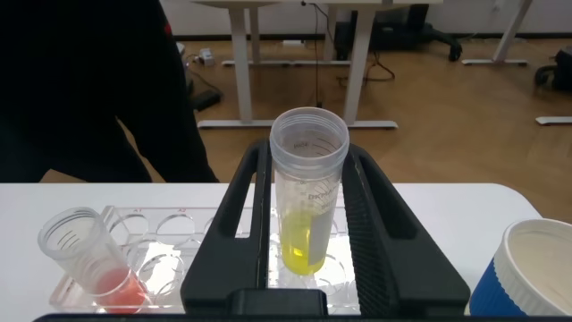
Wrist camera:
camera proximity the spot at (229, 96) vs the spot at (448, 168)	the spot at (448, 168)
the spot at (412, 39) distance to camera	259 cm
depth reading for the spot at (79, 214)	17 cm
the spot at (558, 170) or the spot at (205, 290) nearer camera	the spot at (205, 290)
estimated depth of the spot at (490, 305)	21 cm
direct distance the spot at (448, 168)–the spot at (229, 96)	142 cm
